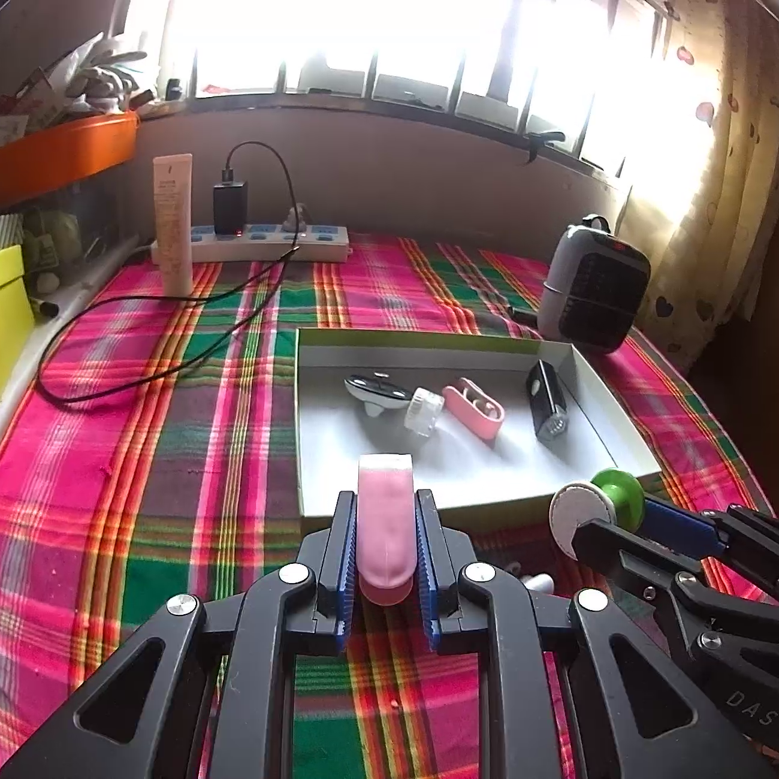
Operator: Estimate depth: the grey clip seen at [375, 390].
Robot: I'd estimate 23.0 cm.
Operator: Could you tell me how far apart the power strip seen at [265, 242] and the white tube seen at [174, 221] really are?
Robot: Roughly 13.5 cm.
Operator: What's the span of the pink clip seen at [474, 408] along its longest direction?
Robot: About 4.7 cm, I think.
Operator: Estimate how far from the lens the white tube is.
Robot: Maybe 27.1 cm.
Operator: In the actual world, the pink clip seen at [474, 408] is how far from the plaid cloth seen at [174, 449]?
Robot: About 19.6 cm, straight-line.
